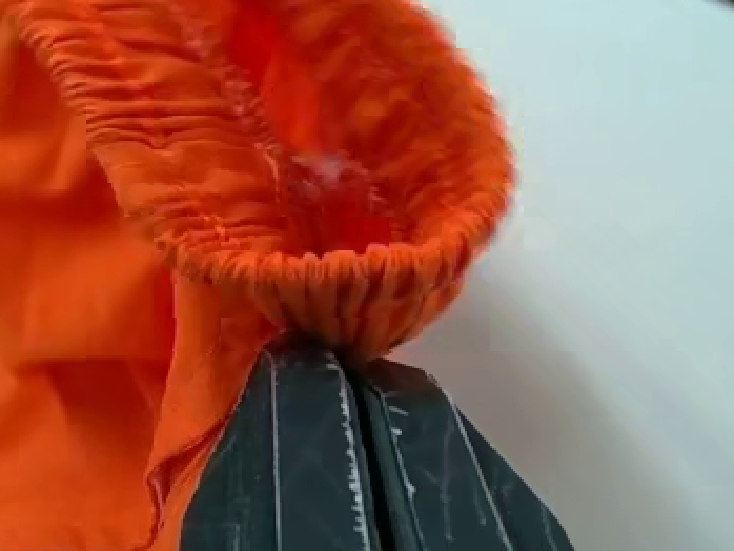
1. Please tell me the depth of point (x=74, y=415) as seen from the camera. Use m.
Around 0.165m
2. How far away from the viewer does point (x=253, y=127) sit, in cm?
Around 11.2cm
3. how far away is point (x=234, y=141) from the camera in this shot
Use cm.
Around 10.8cm
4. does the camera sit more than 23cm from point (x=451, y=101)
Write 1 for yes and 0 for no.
0
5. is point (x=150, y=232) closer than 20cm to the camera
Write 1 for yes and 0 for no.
1
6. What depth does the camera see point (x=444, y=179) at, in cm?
Around 9.8cm
